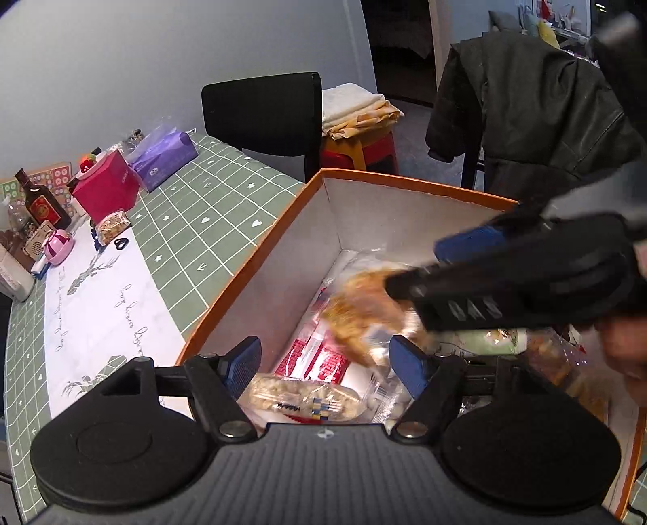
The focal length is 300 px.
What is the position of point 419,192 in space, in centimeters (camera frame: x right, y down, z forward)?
(8.0, -6.4, 23.8)

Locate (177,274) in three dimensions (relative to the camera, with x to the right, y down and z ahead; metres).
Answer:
(-0.211, 0.006, 0.398)

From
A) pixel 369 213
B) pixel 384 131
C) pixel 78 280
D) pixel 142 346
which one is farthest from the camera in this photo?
pixel 384 131

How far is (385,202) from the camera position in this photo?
26.6cm

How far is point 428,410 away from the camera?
6.7 centimetres

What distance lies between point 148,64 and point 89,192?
45.6 centimetres

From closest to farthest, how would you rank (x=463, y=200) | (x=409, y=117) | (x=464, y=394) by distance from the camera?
(x=464, y=394)
(x=463, y=200)
(x=409, y=117)

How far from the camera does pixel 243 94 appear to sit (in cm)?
60.3

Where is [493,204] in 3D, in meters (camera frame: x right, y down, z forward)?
(0.132, -0.051, 0.207)

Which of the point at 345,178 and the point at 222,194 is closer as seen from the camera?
the point at 345,178

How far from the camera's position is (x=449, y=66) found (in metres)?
0.533

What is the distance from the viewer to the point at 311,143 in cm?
56.7

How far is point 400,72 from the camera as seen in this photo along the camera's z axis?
2.566 m

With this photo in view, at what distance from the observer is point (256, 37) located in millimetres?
788

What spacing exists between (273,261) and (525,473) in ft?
0.741

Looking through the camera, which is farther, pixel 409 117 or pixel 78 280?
pixel 409 117

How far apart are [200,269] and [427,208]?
0.987ft

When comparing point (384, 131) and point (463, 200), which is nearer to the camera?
point (463, 200)

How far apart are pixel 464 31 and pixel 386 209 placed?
2266 millimetres

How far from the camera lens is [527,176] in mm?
445

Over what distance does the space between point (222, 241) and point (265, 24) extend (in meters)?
0.889

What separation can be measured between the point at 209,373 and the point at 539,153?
0.584 m

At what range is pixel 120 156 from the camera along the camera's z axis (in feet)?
1.847
